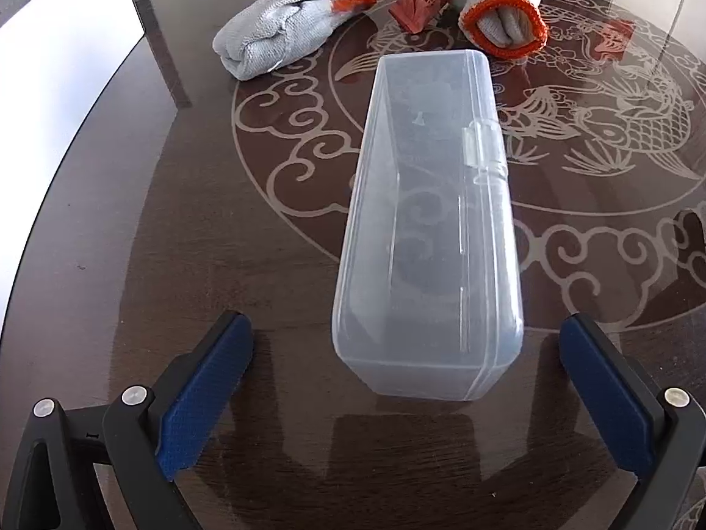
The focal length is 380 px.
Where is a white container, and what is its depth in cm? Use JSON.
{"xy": [427, 300], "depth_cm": 6.4}
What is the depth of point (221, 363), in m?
0.09
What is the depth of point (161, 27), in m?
0.27
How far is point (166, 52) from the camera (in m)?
0.23
